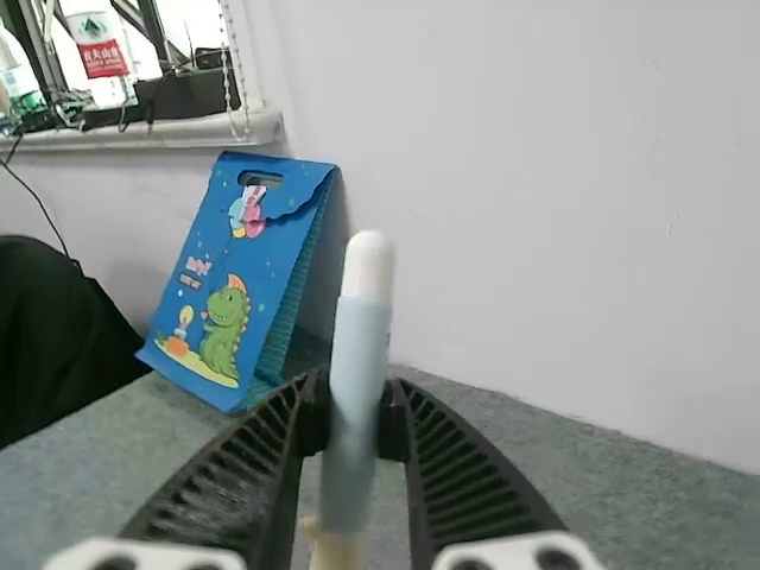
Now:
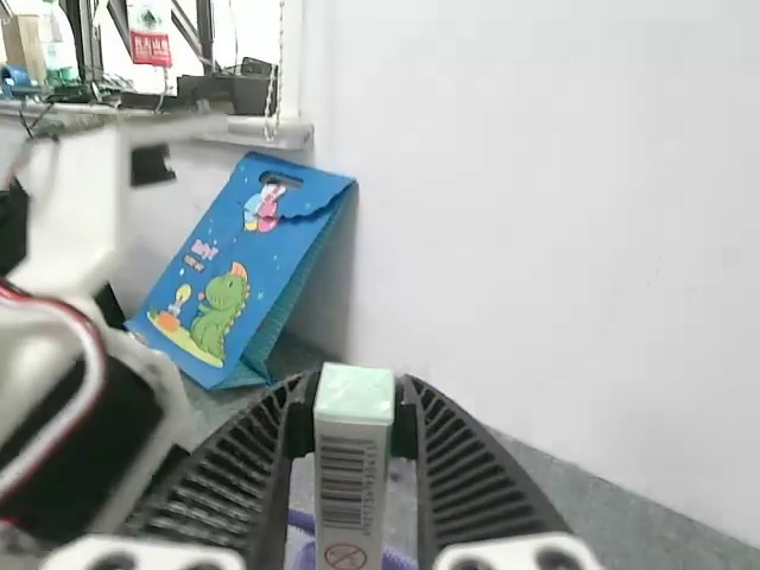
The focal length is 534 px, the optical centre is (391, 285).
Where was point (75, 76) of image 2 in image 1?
[39, 100]
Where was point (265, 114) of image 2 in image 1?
[227, 111]
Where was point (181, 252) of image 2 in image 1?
[175, 272]
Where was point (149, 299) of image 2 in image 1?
[154, 326]
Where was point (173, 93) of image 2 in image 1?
[134, 102]
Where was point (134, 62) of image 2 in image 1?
[89, 77]
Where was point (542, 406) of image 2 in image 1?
[573, 374]
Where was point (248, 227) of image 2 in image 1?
[237, 234]
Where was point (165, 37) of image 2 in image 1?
[114, 43]
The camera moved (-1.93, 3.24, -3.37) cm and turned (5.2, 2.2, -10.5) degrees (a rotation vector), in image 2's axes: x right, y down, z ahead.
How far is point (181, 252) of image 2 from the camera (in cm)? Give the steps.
Match in image 1: (175, 272)
Lens distortion: small
Without the rotation = (175, 272) rotated by (-5.2, -2.2, 10.5) degrees = (153, 279)
Disparity in x = 153 − 181 = -28 px
Pixels from centre = 153 − 391 = -238 px
Depth = (focal length × move right − pixels from centre × move ahead) ÷ disparity = (534 × (-1.93) − (-238) × (-3.37)) ÷ (-28) = (-1030.62 − 802.06) ÷ (-28) = -1832.68 ÷ (-28) = 65.5 cm
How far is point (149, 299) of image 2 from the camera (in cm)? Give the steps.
Match in image 1: (154, 326)
Lens distortion: small
Without the rotation = (154, 326) rotated by (-5.2, -2.2, 10.5) degrees = (119, 329)
Disparity in x = 119 − 149 = -30 px
Pixels from centre = 119 − 391 = -272 px
Depth = (focal length × move right − pixels from centre × move ahead) ÷ disparity = (534 × (-1.93) − (-272) × (-3.37)) ÷ (-30) = (-1030.62 − 916.64) ÷ (-30) = -1947.26 ÷ (-30) = 64.9 cm
